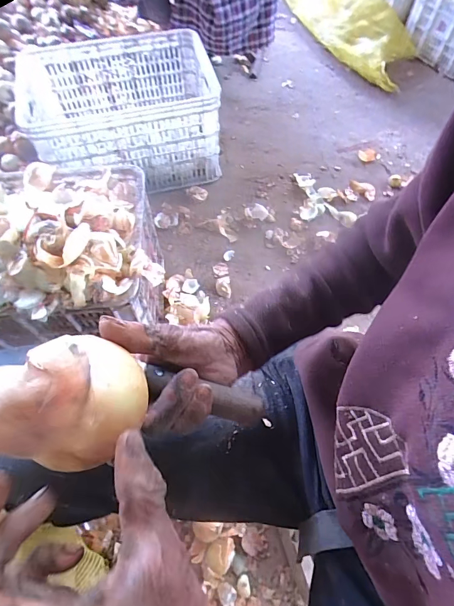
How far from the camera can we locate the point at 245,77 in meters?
1.576

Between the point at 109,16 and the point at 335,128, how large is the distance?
1.384 meters

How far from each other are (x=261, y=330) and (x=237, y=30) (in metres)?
1.540

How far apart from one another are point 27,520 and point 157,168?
1.059 metres

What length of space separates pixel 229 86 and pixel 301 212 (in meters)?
0.776

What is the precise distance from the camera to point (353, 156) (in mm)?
1209

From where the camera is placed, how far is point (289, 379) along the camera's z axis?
0.420 m

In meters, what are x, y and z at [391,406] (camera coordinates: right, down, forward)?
(0.101, 0.063, 0.216)

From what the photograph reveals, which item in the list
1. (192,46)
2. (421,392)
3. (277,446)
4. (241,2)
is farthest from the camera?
(241,2)

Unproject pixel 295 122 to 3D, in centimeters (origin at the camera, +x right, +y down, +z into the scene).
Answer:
(26.5, -69.8, 135.9)

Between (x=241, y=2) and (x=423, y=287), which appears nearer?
(x=423, y=287)

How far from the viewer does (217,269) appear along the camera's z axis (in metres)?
0.996

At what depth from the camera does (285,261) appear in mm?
1002

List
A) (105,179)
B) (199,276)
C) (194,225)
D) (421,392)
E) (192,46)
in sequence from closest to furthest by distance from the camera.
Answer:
(421,392) < (105,179) < (199,276) < (194,225) < (192,46)

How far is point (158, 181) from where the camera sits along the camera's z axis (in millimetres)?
1127

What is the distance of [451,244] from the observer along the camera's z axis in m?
0.191

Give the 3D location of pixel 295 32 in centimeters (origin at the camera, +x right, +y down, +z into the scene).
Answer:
(37.4, -147.1, 192.0)

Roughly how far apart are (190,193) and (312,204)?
0.390 metres

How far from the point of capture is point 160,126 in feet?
3.242

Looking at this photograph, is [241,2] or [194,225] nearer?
[194,225]

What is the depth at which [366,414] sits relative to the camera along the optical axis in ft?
0.774

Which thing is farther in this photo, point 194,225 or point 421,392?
point 194,225

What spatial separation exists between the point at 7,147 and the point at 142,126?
564 millimetres
